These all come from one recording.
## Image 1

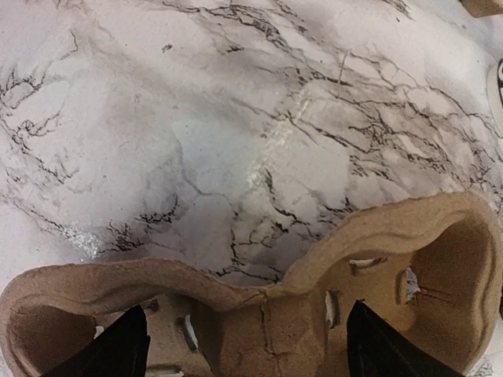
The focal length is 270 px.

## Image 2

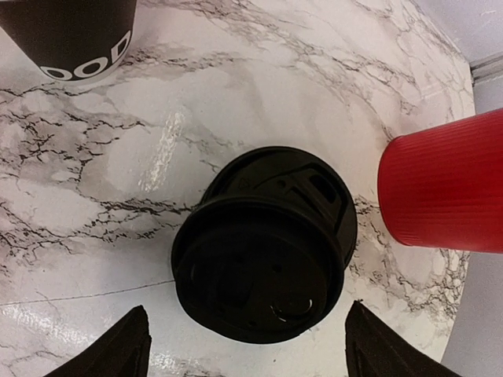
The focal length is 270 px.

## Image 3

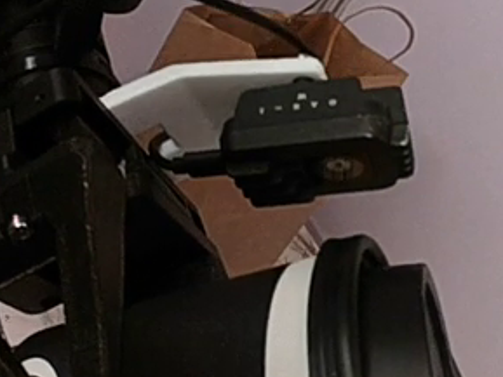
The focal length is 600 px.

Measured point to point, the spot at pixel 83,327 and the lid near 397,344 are 6.8 cm apart.
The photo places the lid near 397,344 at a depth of 10.9 cm.
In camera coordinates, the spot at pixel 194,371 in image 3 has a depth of 12.1 cm.
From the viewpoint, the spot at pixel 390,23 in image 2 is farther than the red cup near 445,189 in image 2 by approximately 9.6 cm.
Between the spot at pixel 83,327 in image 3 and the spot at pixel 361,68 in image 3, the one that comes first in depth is the spot at pixel 83,327 in image 3.
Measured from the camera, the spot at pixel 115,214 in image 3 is 14.4 cm away.
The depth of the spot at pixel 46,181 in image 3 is 13.6 cm.
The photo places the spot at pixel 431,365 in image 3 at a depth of 10.5 cm.
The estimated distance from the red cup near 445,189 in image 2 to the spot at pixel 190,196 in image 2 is 17.0 cm.
